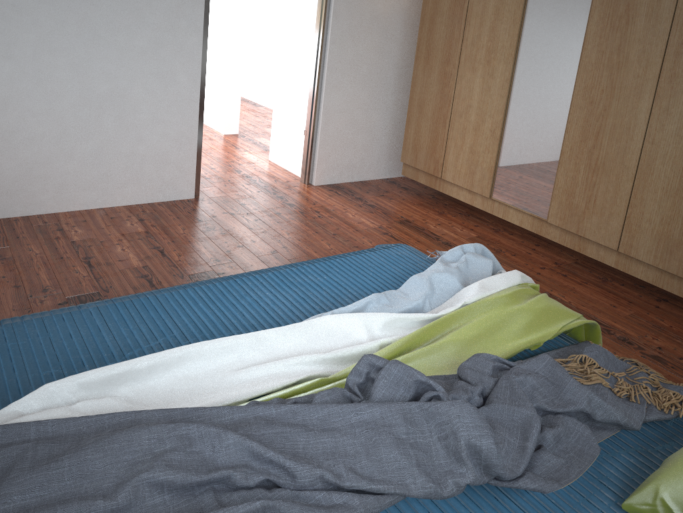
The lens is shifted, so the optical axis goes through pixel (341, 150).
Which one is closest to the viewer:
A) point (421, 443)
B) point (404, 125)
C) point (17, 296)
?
point (421, 443)

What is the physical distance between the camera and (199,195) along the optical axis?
12.8 feet

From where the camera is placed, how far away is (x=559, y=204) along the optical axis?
11.0 ft

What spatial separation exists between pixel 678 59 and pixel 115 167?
3090mm

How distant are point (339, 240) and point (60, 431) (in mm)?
2280

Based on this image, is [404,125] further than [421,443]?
Yes

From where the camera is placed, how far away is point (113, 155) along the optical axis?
11.3ft

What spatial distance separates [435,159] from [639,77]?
152 centimetres

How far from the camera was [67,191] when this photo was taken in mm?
3342

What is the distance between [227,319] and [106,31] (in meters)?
2.05

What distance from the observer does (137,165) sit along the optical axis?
354 cm

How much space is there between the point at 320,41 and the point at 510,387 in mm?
3064

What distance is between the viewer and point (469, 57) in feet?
12.6

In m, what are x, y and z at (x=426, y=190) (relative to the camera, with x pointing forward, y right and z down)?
(4.57, 0.67, 0.31)

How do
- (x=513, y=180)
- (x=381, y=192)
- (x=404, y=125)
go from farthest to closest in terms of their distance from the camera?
(x=404, y=125) > (x=381, y=192) > (x=513, y=180)

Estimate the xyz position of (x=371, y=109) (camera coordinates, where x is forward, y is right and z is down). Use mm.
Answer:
(4503, 230, -321)

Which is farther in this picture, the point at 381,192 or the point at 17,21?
the point at 381,192

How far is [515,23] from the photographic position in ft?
11.6

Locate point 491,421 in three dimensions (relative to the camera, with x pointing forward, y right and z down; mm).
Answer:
(1344, 347, 624)

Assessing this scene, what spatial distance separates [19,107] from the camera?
10.1 feet

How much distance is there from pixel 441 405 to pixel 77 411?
0.80m

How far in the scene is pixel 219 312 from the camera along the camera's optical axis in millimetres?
1910

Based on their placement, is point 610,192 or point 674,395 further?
point 610,192
